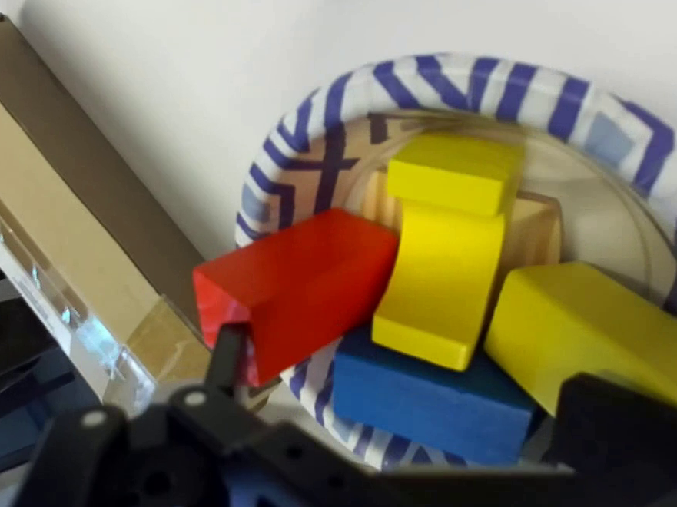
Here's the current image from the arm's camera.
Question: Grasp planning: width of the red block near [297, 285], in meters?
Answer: 0.040 meters

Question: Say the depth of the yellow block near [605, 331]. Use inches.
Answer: 5.4 inches

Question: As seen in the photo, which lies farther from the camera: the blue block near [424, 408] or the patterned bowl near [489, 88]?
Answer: the blue block

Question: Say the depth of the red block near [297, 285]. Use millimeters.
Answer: 163 millimeters

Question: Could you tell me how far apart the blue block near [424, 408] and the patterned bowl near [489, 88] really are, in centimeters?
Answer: 9.7 centimeters

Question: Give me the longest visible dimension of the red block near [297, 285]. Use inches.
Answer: 2.7 inches

